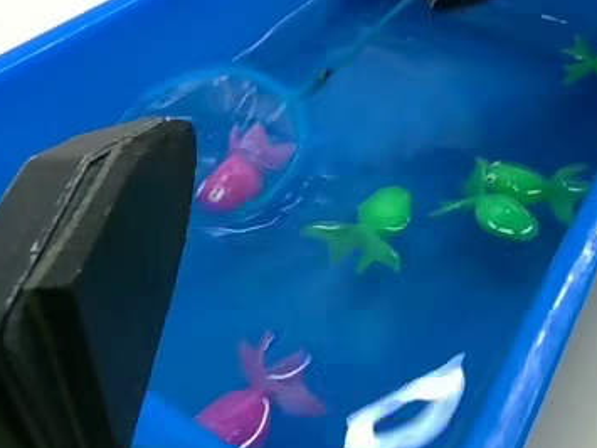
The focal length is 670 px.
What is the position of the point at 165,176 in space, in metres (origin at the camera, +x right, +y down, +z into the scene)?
(-0.016, -0.006, 0.085)

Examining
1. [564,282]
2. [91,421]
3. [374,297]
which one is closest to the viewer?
[91,421]

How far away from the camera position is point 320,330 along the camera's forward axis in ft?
0.672

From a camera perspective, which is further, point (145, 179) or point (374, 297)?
point (374, 297)

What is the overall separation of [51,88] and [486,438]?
18.0cm

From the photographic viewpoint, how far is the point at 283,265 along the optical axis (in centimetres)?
22.3

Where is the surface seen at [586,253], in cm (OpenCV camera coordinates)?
(7.0, 0.7, 15.5)

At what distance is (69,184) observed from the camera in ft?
0.231

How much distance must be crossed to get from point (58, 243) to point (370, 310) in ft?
0.502

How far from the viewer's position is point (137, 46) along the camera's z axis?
0.810ft

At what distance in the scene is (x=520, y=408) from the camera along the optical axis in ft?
0.422

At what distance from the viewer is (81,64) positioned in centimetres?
23.4

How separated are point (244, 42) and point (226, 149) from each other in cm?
6.9

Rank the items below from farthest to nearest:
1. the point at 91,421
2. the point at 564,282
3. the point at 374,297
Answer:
the point at 374,297, the point at 564,282, the point at 91,421

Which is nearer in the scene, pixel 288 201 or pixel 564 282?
pixel 564 282

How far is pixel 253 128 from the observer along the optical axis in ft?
0.850

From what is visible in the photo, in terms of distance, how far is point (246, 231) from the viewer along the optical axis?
23.4cm

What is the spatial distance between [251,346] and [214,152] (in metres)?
0.081

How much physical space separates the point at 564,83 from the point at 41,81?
214 mm

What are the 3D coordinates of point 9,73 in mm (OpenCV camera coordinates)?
(-91, -48, 215)

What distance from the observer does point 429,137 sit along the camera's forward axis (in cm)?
26.1

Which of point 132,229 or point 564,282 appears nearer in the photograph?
point 132,229

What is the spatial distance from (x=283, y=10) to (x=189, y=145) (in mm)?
232
